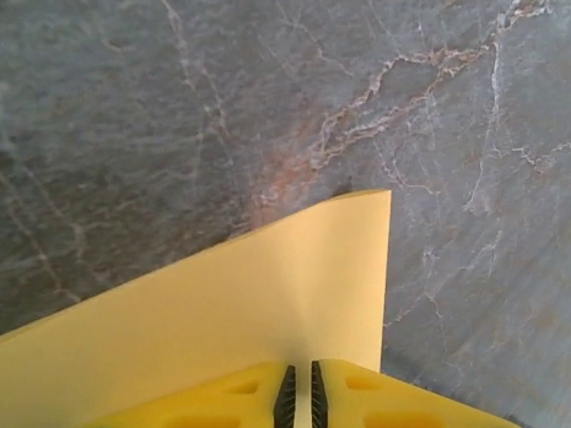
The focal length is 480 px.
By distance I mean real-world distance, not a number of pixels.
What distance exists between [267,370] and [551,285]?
0.15 m

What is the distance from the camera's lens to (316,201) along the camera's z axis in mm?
82

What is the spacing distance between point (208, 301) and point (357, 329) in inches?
1.59

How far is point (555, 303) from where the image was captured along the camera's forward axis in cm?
19.6

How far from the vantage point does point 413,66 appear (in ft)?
0.28

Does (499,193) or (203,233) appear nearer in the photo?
(203,233)

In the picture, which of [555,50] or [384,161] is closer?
[384,161]

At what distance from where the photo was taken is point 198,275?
0.07 meters

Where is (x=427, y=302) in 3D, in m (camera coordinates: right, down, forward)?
(0.036, 0.022, 0.122)

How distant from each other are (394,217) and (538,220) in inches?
3.10

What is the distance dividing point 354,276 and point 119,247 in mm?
48

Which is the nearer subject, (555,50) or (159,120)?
(159,120)

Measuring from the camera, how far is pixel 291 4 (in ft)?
0.21

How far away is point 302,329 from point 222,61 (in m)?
0.05

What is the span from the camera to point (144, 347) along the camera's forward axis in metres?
0.07

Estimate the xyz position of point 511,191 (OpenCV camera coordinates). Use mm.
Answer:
(62, -6, 132)

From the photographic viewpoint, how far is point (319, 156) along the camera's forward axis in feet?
0.26

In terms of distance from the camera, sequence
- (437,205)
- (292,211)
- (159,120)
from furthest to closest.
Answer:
(437,205) > (292,211) > (159,120)

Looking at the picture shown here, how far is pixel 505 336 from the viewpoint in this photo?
0.17 metres

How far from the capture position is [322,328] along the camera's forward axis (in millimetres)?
93

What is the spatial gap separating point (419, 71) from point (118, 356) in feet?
0.23

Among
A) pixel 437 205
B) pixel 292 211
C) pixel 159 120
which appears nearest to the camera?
pixel 159 120

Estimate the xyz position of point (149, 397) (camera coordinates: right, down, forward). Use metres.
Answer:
(-0.020, 0.027, 0.072)
